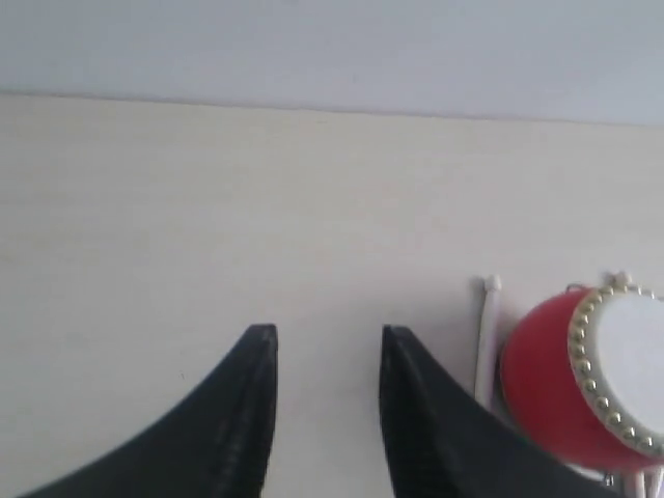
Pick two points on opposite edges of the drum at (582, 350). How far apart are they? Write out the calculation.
True span ≈ 12.2 cm
Endpoints: (582, 287), (582, 465)
Apparent span = 465 - 287 = 178 px
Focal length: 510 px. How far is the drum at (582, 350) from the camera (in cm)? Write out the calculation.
Depth = focal length · true span / apparent span = 510 · 12.2 / 178 = 35.0 cm
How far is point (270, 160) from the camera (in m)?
0.46
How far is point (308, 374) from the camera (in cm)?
38.4
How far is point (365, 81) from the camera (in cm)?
46.7
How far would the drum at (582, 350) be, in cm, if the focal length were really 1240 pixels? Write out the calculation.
Depth = focal length · true span / apparent span = 1240 · 12.2 / 178 = 85.0 cm
